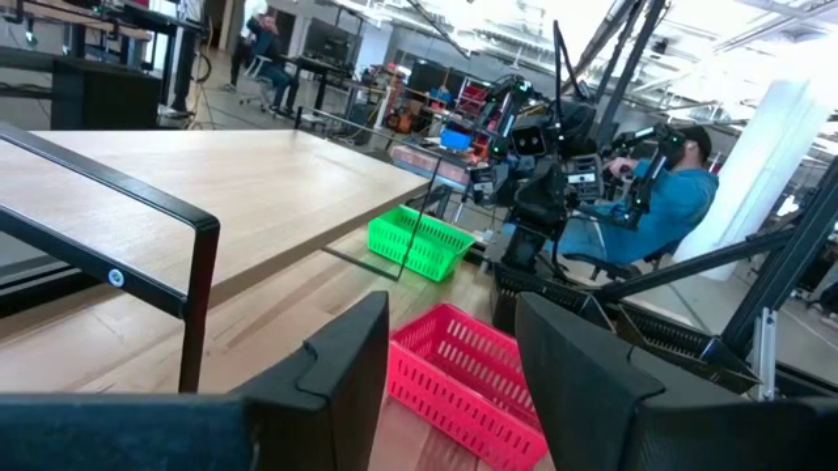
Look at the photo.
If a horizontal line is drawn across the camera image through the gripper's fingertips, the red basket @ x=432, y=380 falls below it.
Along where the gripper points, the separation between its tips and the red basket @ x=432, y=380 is 179 millimeters.
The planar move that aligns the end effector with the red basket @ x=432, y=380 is 2 millimeters left and 163 millimeters down.
